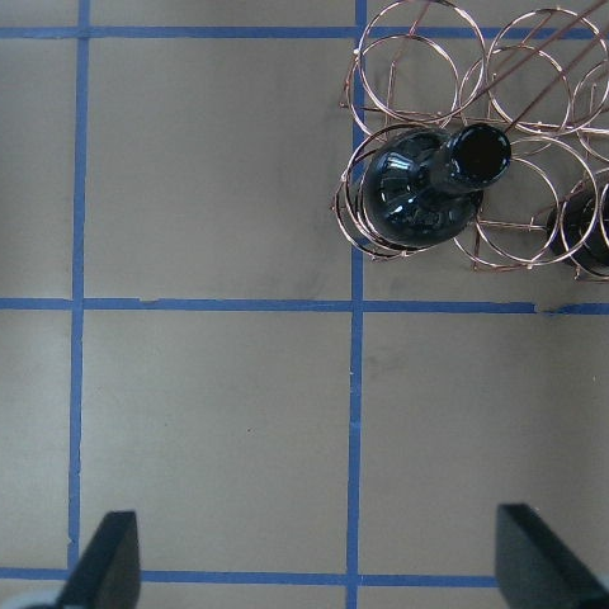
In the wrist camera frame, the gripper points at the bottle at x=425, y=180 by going up.
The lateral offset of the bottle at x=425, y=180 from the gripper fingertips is 7.1 centimetres to the right.
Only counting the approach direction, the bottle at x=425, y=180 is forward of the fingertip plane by 16.8 centimetres.
